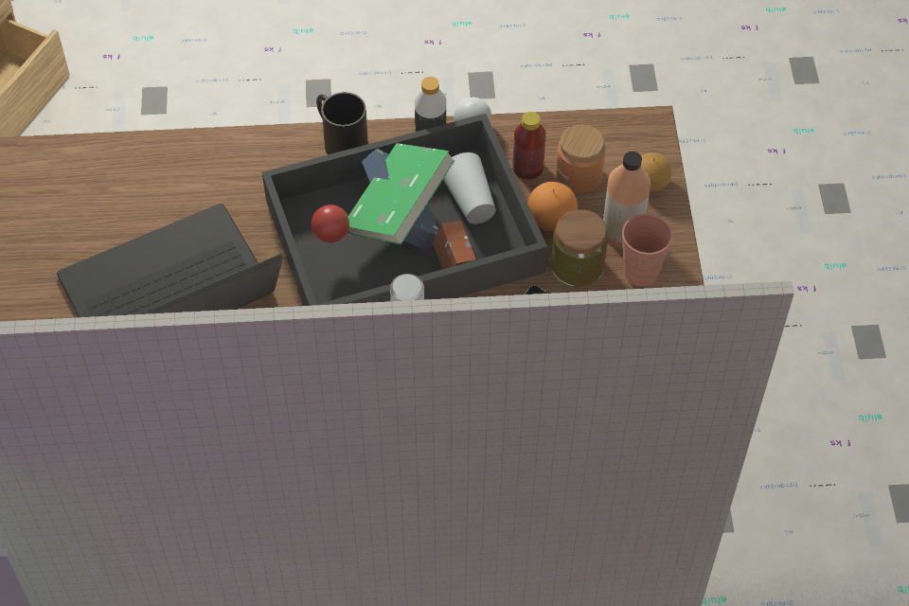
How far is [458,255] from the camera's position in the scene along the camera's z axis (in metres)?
2.779

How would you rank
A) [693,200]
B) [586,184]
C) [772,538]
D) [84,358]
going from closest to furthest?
[84,358]
[586,184]
[772,538]
[693,200]

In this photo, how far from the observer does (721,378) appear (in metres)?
2.423

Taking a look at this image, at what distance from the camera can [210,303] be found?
269.1 centimetres

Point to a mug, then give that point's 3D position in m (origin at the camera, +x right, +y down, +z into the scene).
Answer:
[343,121], at (-0.195, -0.319, 2.997)

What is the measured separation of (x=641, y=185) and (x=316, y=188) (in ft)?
1.864

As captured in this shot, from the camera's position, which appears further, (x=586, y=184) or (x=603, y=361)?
(x=586, y=184)

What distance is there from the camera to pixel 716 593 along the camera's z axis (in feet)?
10.887

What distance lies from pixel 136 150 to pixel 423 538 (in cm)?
85.2

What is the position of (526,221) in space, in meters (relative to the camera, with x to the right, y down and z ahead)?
(0.120, -0.135, 2.821)

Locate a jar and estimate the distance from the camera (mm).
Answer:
(580, 158), 2864 mm

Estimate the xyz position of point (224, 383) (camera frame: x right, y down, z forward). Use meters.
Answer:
(-0.316, 0.110, 2.348)

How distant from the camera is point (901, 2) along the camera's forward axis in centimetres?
420.3

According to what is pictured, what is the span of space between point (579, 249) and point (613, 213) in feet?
0.359

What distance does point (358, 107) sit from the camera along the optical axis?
2.953 m

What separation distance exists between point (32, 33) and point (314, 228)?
4.900 feet

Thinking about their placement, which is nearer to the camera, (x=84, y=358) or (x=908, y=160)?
(x=84, y=358)

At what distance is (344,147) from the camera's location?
9.650ft

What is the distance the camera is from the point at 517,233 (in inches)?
113.78
